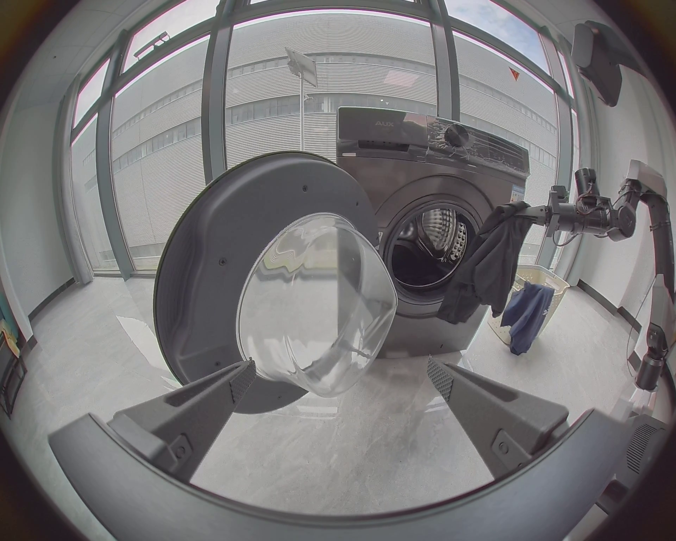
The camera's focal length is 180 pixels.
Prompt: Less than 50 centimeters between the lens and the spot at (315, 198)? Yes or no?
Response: Yes

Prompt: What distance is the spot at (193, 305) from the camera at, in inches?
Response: About 6 inches from the camera.

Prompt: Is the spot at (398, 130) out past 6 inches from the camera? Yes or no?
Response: Yes

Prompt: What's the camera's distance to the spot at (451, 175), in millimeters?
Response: That's 384 millimeters.

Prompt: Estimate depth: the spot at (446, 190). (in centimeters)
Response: The depth is 41 centimeters.

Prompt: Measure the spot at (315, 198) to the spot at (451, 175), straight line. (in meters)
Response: About 0.38 meters apart.

